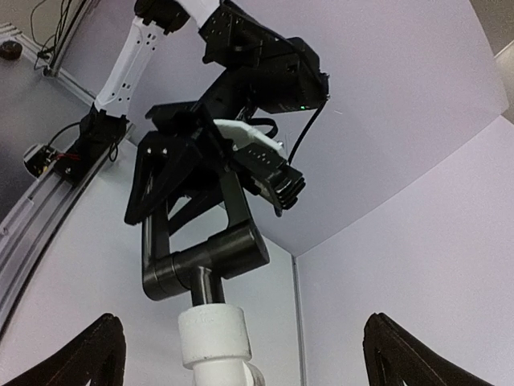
the white plastic fitting located at (217, 351) position wrt fingertips (cm; count right and down and forward as positive) = -2, 3, 1
